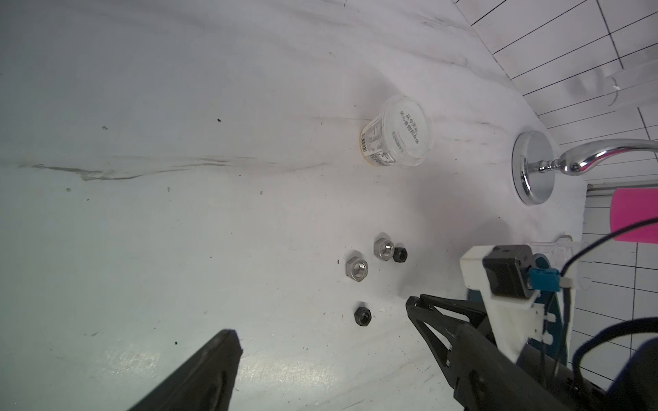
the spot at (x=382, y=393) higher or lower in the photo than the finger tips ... lower
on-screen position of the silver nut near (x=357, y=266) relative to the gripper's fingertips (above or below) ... above
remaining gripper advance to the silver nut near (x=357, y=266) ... 15.5 cm
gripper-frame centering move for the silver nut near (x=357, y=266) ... right 2.1 cm, then down 9.7 cm
